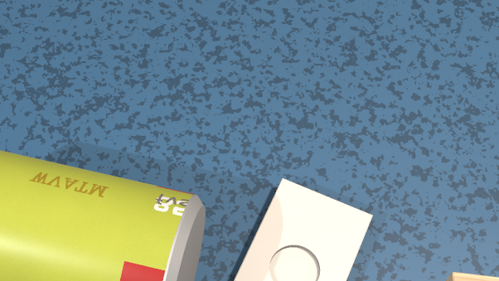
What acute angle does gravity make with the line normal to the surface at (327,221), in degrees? 0
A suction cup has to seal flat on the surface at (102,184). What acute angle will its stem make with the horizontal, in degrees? 52
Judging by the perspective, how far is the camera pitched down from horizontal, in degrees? 61
